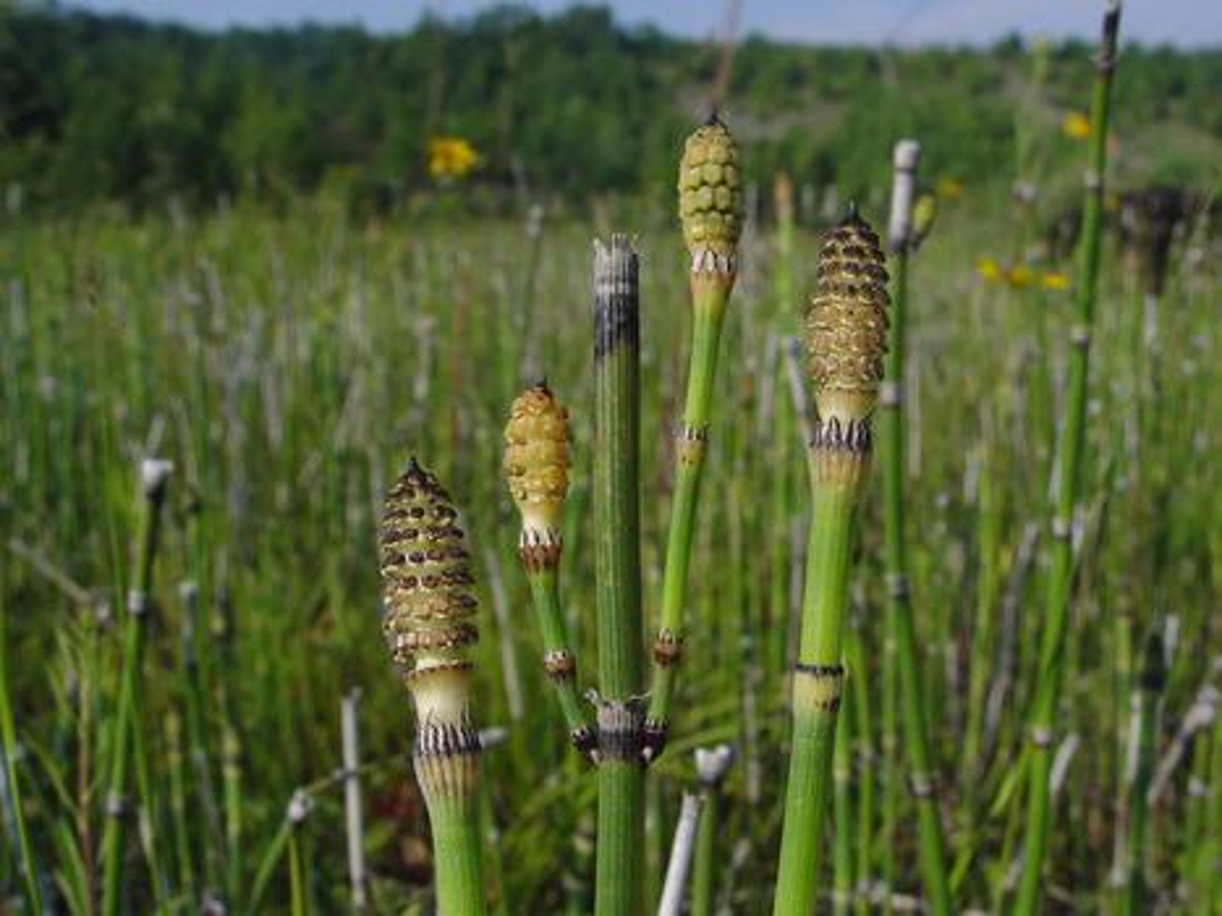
**How far back from the lens is the green stem at pixel (686, 501) (inches)? Tell me briefly.**
Close to 8.8 inches.

**What's the depth to the horsetail stem at pixel (710, 299) (inches)? Tell me briefly.**
Close to 8.7 inches.

**The brown-tipped cone at pixel (849, 323) closer than 15 inches to the lens? (Y/N)**
Y

**Find the distance between the yellow-green cone at pixel (425, 577) and the camera. [inches] Tell me briefly.**
Depth: 7.8 inches.

